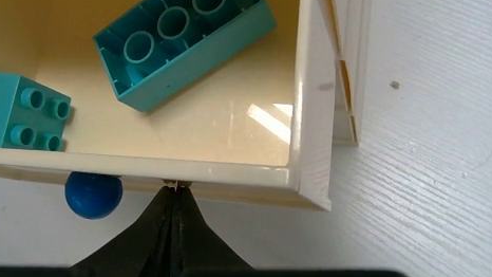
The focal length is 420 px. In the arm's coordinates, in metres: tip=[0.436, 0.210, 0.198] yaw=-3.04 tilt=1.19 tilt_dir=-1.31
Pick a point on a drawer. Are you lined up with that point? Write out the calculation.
Drawer: pixel (246, 134)
Spot straight below the gripper: (176, 197)
Offset right in the picture ≈ 0.021 m
Offset up in the picture ≈ 0.028 m
Picture right, in the arm's axes = (cos(yaw), sin(yaw)) = (cos(-3.04), sin(-3.04)) = (-0.995, -0.101)
Picture up, in the arm's axes = (-sin(yaw), cos(yaw)) = (0.101, -0.995)
Move = offset right * picture right + offset up * picture up = 0.021 * (-0.995, -0.101) + 0.028 * (0.101, -0.995) = (-0.018, -0.030) m
New position = tip + move = (0.436, 0.210) + (-0.018, -0.030) = (0.418, 0.180) m
Length of the move = sqrt((-0.018)^2 + (-0.030)^2) = 0.035 m
Lined up (within 0.02 m)? 0.035 >= 0.02, so no
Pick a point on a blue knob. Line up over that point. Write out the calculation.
Blue knob: pixel (93, 195)
Spot straight below the gripper: (176, 197)
Offset right in the picture ≈ -0.025 m
Offset up in the picture ≈ 0.000 m
Picture right, in the arm's axes = (cos(yaw), sin(yaw)) = (cos(-3.04), sin(-3.04)) = (-0.995, -0.101)
Picture up, in the arm's axes = (-sin(yaw), cos(yaw)) = (0.101, -0.995)
Move = offset right * picture right + offset up * picture up = -0.025 * (-0.995, -0.101) + 0.000 * (0.101, -0.995) = (0.025, 0.003) m
New position = tip + move = (0.436, 0.210) + (0.025, 0.003) = (0.461, 0.213) m
Length of the move = sqrt(0.025^2 + 0.003^2) = 0.025 m
Lined up before moving (within 0.02 m)? 0.025 >= 0.02, so no
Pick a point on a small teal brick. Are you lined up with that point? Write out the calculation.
Small teal brick: pixel (22, 113)
Spot straight below the gripper: (176, 197)
Offset right in the picture ≈ -0.071 m
Offset up in the picture ≈ 0.039 m
Picture right, in the arm's axes = (cos(yaw), sin(yaw)) = (cos(-3.04), sin(-3.04)) = (-0.995, -0.101)
Picture up, in the arm's axes = (-sin(yaw), cos(yaw)) = (0.101, -0.995)
Move = offset right * picture right + offset up * picture up = -0.071 * (-0.995, -0.101) + 0.039 * (0.101, -0.995) = (0.075, -0.032) m
New position = tip + move = (0.436, 0.210) + (0.075, -0.032) = (0.511, 0.178) m
Length of the move = sqrt(0.075^2 + (-0.032)^2) = 0.082 m
Lined up (within 0.02 m)? 0.082 >= 0.02, so no
